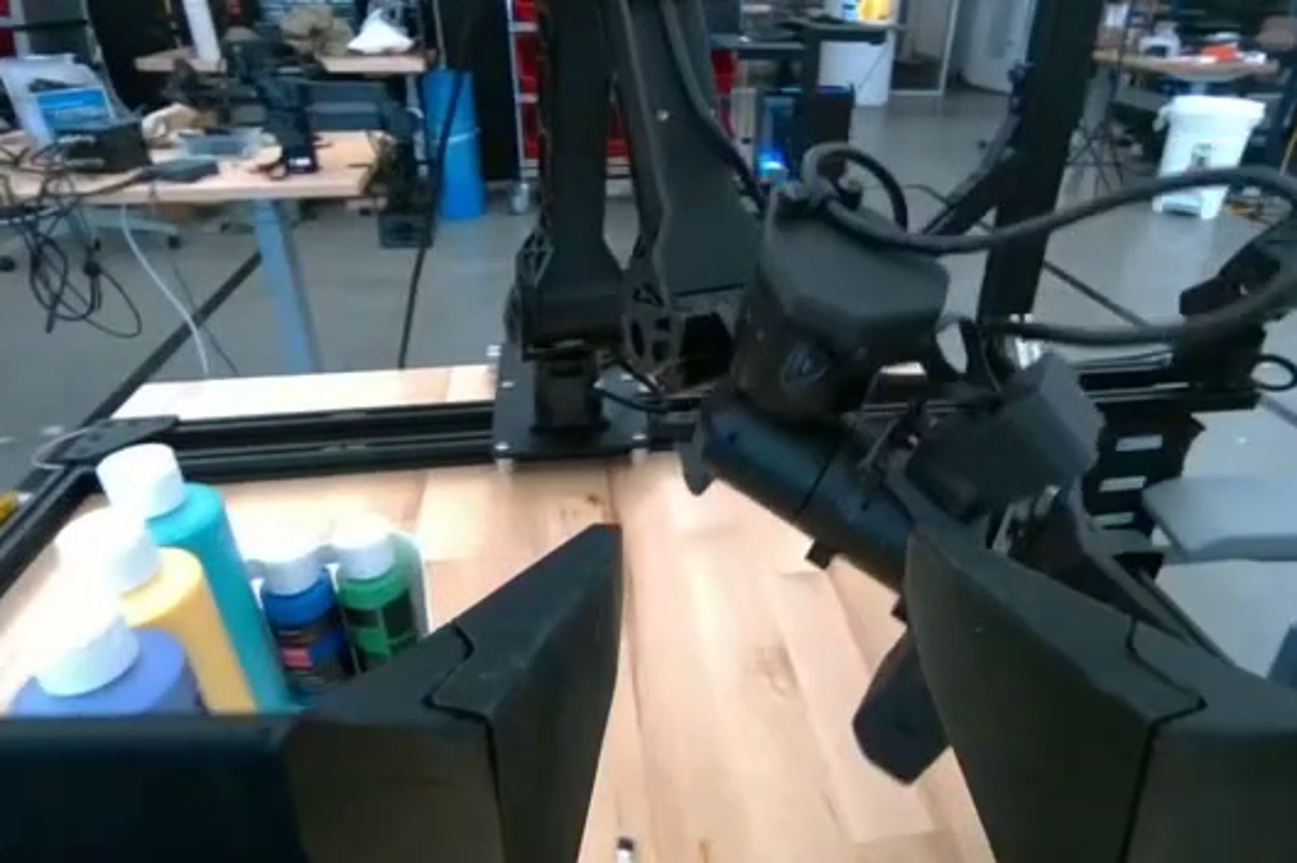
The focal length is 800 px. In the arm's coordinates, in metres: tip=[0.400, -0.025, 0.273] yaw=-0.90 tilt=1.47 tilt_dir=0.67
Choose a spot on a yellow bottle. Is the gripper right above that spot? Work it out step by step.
Yellow bottle: at (155, 577)
Going straight down, the gripper lands: below the image
Gap right in the image ≈ -0.221 m
Gap up in the image ≈ 0.157 m
Image right, in the arm's axes = (cos(yaw), sin(yaw)) = (cos(-0.90), sin(-0.90)) = (0.622, -0.783)
Image up, in the arm's axes = (-sin(yaw), cos(yaw)) = (0.783, 0.622)
Move = gap right · image right + gap up · image up = -0.221 · (0.622, -0.783) + 0.157 · (0.783, 0.622) = (-0.015, 0.271) m
New position = tip + move = (0.400, -0.025) + (-0.015, 0.271) = (0.385, 0.246) m
Distance to move = √((-0.015)² + 0.271²) = 0.271 m
Lined up (within 0.02 m)? 0.271 ≥ 0.02, so no
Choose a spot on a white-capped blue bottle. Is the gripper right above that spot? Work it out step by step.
White-capped blue bottle: at (182, 508)
Going straight down, the gripper lands: below the image
Gap right in the image ≈ -0.234 m
Gap up in the image ≈ 0.200 m
Image right, in the arm's axes = (cos(yaw), sin(yaw)) = (cos(-0.90), sin(-0.90)) = (0.622, -0.783)
Image up, in the arm's axes = (-sin(yaw), cos(yaw)) = (0.783, 0.622)
Move = gap right · image right + gap up · image up = -0.234 · (0.622, -0.783) + 0.200 · (0.783, 0.622) = (0.011, 0.308) m
New position = tip + move = (0.400, -0.025) + (0.011, 0.308) = (0.411, 0.283) m
Distance to move = √(0.011² + 0.308²) = 0.308 m
Lined up (within 0.02 m)? 0.308 ≥ 0.02, so no
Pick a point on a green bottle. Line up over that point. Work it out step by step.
Green bottle: at (373, 572)
Going straight down, the gripper lands: below the image
Gap right in the image ≈ -0.168 m
Gap up in the image ≈ 0.224 m
Image right, in the arm's axes = (cos(yaw), sin(yaw)) = (cos(-0.90), sin(-0.90)) = (0.622, -0.783)
Image up, in the arm's axes = (-sin(yaw), cos(yaw)) = (0.783, 0.622)
Move = gap right · image right + gap up · image up = -0.168 · (0.622, -0.783) + 0.224 · (0.783, 0.622) = (0.071, 0.271) m
New position = tip + move = (0.400, -0.025) + (0.071, 0.271) = (0.471, 0.246) m
Distance to move = √(0.071² + 0.271²) = 0.280 m
Lined up before the move (within 0.02 m)? 0.280 ≥ 0.02, so no
